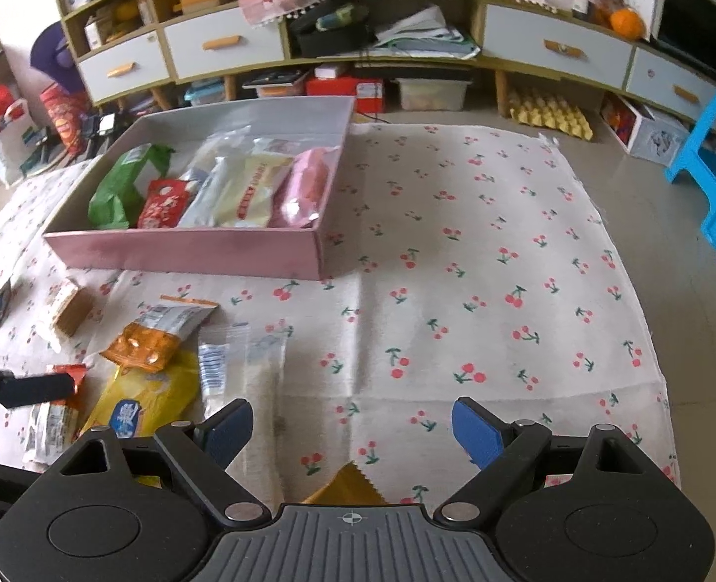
the cherry-print cloth near (476,280) distance from pixel (518,266) = 0.036 m
Euclidean distance pixel (485,90) to pixel (427,146) = 0.962 m
pixel (518,266) compared to pixel (164,403), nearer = Pixel (164,403)
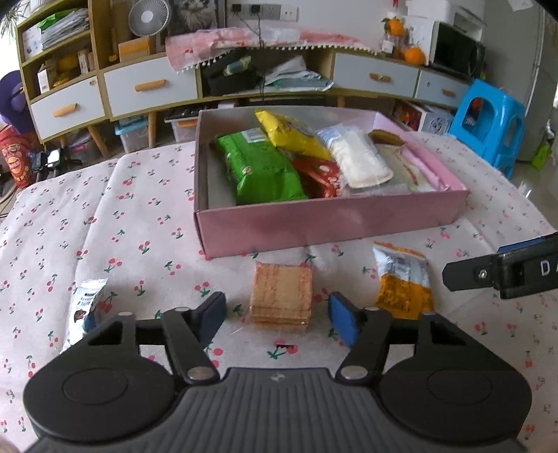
the green bag near (258,171) distance from the pink box near (331,223) = 0.066 m
Euclidean distance pixel (383,84) to the wafer pack near (281,297) = 1.207 m
pixel (383,84) compared to the cherry-print cloth near (140,216), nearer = The cherry-print cloth near (140,216)
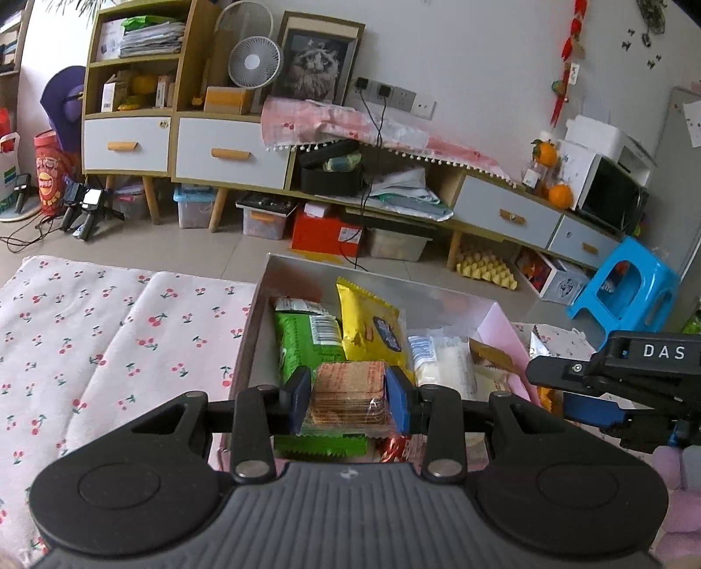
the pink box near (504,326) distance from the green packet near (307,346) = 0.219 m
Euclidean distance the cherry-print cloth near (110,333) to the yellow packet near (370,328) = 0.218 m
the pink box near (504,326) compared to the white packet near (438,361), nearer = The white packet
